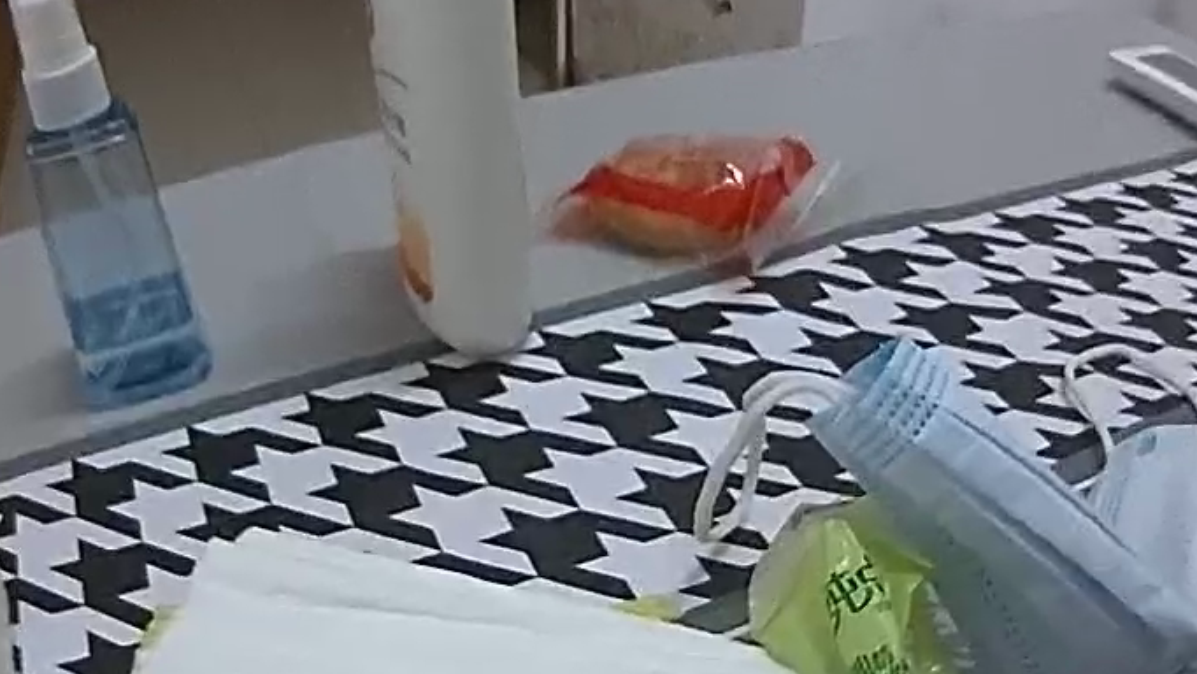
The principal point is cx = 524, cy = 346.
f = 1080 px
**What is the 3D position of the red snack pack relative to the camera, given as x, y, z in inches with axes x right, y up, z backward?**
(2.0, 2.6, -13.7)

